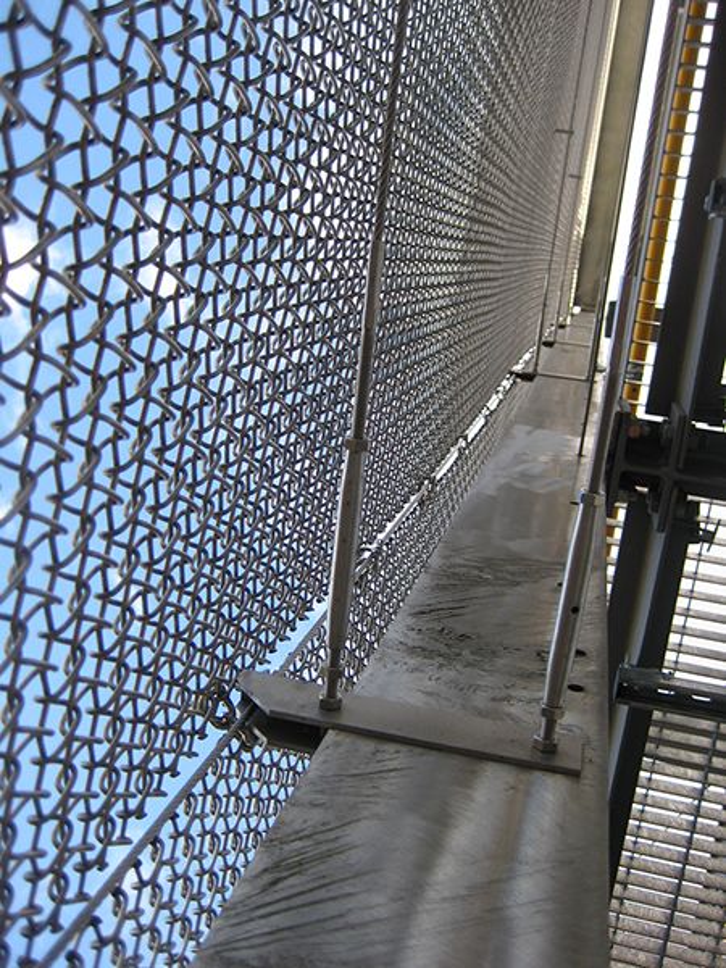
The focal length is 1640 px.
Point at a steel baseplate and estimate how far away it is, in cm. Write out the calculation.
Pixel: (400, 726)
Edges: (242, 691), (581, 755)
Apparent size = √((581 - 242)² + (755 - 691)²) = 345 px
Physical size ≈ 38.0 cm
Distance from the camera = focal length · physical size / apparent size = 1640 · 38.0 / 345 = 180.6 cm
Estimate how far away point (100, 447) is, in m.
1.345
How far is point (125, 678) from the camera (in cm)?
142.7
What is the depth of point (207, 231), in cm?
145.2
